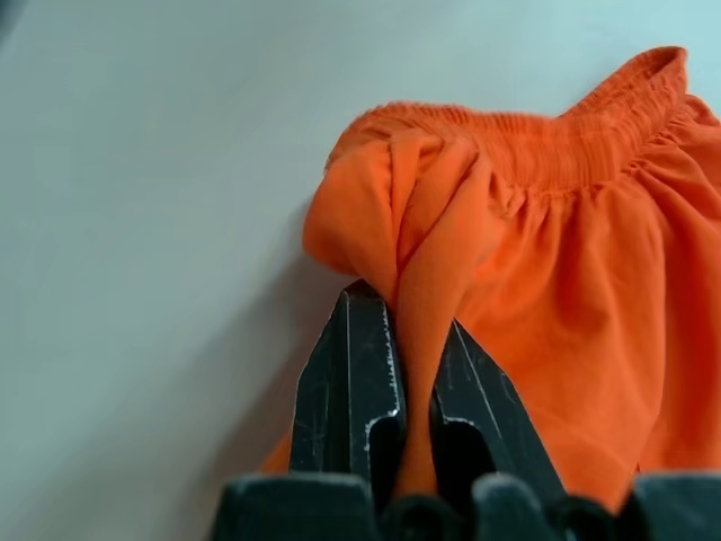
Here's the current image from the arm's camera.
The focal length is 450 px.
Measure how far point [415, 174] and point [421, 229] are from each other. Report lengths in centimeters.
About 1.4 cm, straight-line.
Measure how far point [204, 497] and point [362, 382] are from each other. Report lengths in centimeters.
About 7.1 cm, straight-line.
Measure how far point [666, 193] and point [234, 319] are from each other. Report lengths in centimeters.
About 14.2 cm, straight-line.
